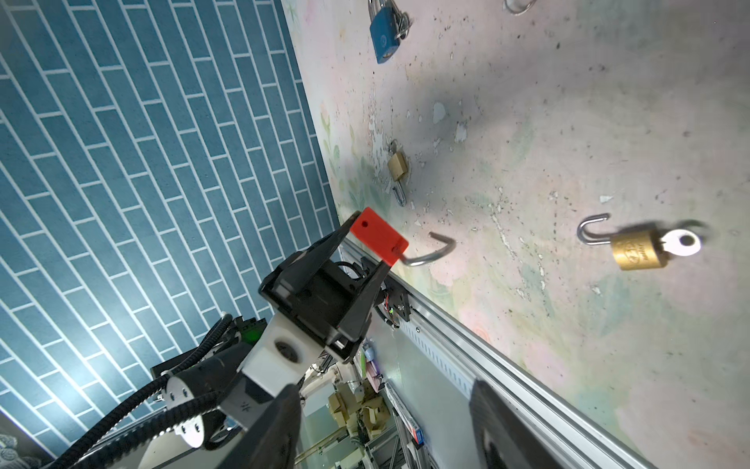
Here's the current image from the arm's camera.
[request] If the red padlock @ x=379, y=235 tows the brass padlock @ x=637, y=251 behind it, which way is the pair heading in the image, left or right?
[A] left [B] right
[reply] [A] left
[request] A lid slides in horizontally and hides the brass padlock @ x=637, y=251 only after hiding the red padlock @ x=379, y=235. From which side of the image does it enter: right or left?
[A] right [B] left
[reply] [B] left
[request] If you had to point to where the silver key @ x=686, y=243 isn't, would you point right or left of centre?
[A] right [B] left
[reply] [B] left
